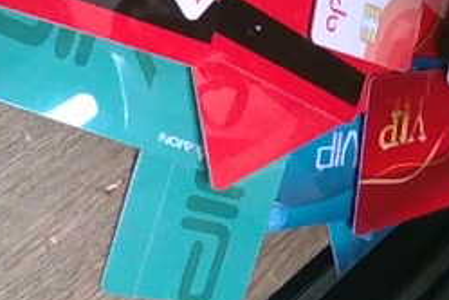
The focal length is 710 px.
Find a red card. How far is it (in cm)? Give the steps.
Location: (426, 132)
Opposite edges: (417, 216), (433, 71)
Size in pixels = sqrt((433 - 417)^2 + (216 - 71)^2) = 146 px
Real size: about 5.4 cm
Distance from the camera = focal length * real size / size in pixels = 710 * 5.4 / 146 = 26.3 cm
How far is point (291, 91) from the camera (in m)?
0.203
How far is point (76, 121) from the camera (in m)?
0.166
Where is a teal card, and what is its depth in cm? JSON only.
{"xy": [186, 246], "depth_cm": 19.8}
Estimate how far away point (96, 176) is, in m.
0.176
